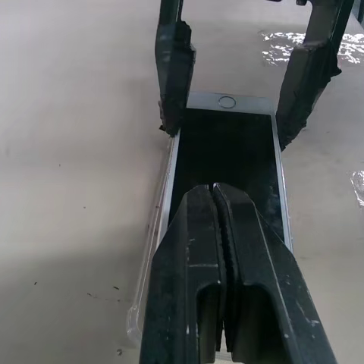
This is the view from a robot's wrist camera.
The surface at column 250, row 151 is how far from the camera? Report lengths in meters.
0.147 meters.
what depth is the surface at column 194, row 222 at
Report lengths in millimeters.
70 millimeters.
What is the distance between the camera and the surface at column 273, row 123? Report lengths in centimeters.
16.0 centimeters.
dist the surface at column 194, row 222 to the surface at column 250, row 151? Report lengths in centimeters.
8.7 centimeters.
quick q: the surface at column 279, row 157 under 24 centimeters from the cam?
Yes.
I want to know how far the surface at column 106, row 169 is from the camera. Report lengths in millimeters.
154 millimeters.
